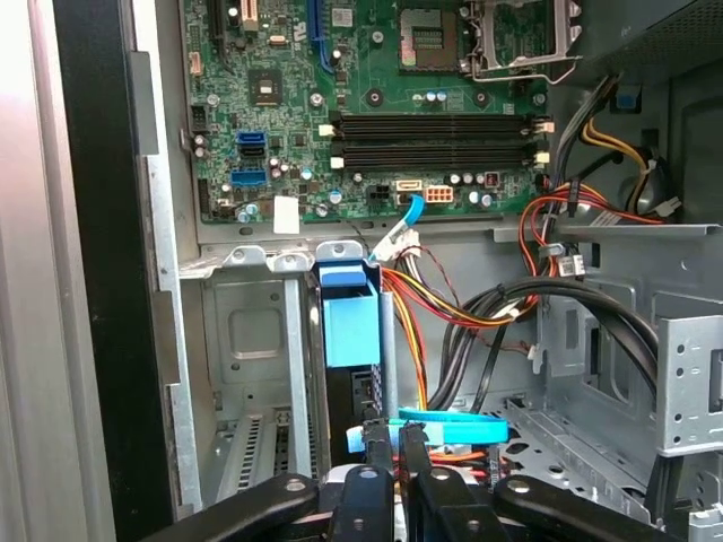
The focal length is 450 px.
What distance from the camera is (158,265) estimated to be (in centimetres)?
14.8

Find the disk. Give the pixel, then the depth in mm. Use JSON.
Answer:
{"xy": [347, 330], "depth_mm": 171}

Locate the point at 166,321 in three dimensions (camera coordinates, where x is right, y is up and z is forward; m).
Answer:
(-0.066, -0.015, 0.150)

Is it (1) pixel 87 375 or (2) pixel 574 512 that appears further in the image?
(1) pixel 87 375

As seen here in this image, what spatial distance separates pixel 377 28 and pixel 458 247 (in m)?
0.16

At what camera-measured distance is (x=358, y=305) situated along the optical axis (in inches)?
6.72

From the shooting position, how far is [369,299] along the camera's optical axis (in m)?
0.17

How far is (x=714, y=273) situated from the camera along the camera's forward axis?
7.89 inches

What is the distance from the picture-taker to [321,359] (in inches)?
6.85

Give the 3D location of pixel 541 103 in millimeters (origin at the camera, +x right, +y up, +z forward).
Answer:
(129, 124, 316)

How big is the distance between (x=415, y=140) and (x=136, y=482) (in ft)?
0.82

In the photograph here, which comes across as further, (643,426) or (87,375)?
(87,375)

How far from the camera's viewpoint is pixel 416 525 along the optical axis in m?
0.11

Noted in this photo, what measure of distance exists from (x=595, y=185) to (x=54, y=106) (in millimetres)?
389

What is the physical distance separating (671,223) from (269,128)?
306 mm

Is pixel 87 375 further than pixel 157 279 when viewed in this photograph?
Yes

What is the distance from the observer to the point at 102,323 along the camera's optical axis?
141 mm

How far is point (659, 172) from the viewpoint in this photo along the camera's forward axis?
34.1cm
